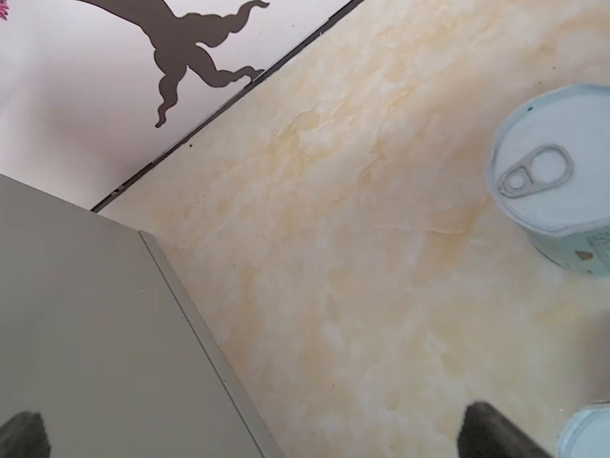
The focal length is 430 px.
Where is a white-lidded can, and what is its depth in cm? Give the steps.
Position in the image: (584, 180)
Edges: (565, 87), (608, 274)
Apparent span = √((608 − 565)² + (274 − 87)²) = 192 px
Real span ≈ 9.0 cm
Distance from the camera = focal length × real span / apparent span = 430 × 9.0 / 192 = 20.2 cm
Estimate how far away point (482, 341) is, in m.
0.26
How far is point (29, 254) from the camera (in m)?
0.36
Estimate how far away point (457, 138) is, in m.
0.32
